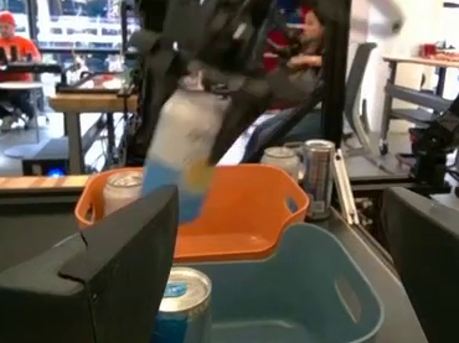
Quick one: lateral offset from the jaws to the blue can seen at (194, 109)? Give it in centimeters.

left: 5.6 cm

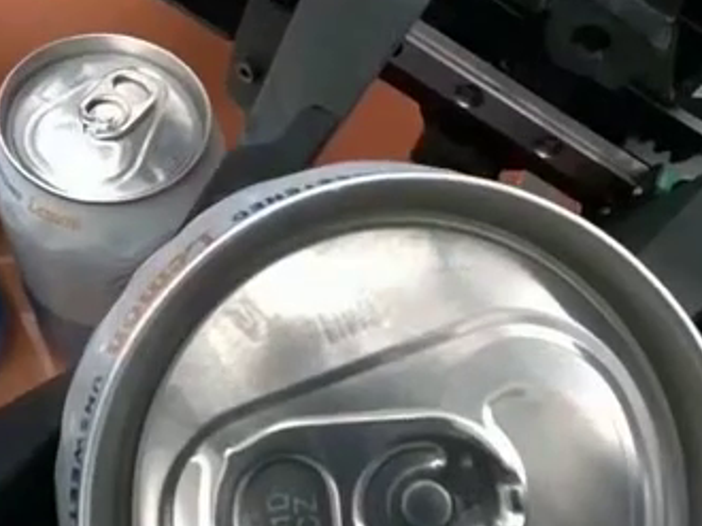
Quick one: lateral offset from the jaws to the silver-white can seen at (107, 141)? Give it in centimeters.

left: 5.3 cm

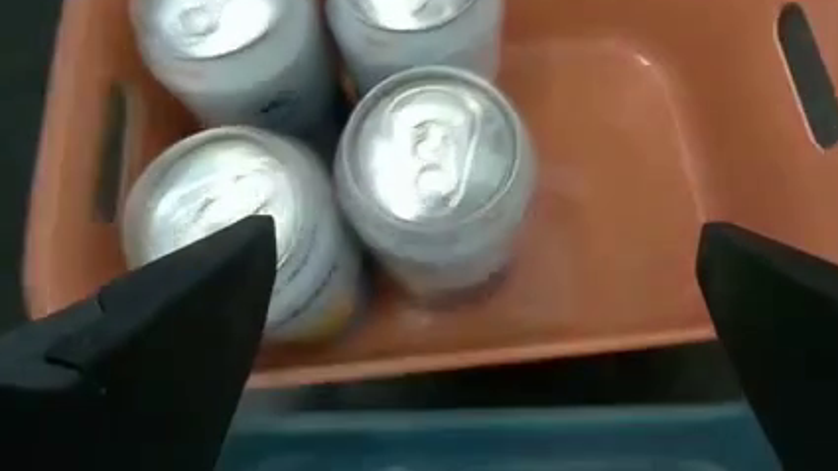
Quick one: lateral offset from the jaws to the blue bin seen at (651, 448)? Give it in centimeters.

right: 8.0 cm

